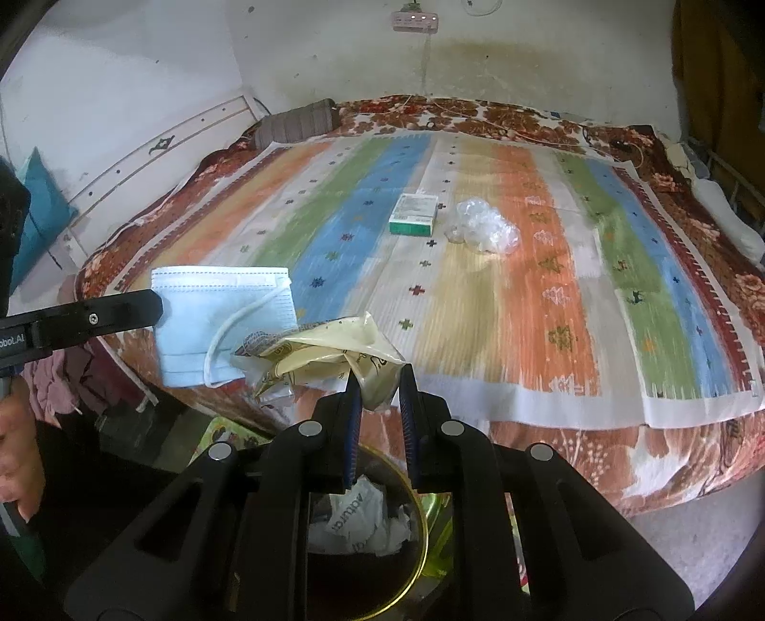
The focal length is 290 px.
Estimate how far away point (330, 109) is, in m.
1.06
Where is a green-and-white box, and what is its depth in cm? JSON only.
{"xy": [414, 215], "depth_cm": 46.3}
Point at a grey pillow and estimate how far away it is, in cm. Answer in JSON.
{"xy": [297, 124], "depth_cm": 103.9}
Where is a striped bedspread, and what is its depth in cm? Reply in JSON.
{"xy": [550, 287], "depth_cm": 35.7}
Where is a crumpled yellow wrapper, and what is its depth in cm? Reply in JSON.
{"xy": [330, 356], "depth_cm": 11.4}
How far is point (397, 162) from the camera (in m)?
0.70
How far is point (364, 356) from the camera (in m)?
0.11
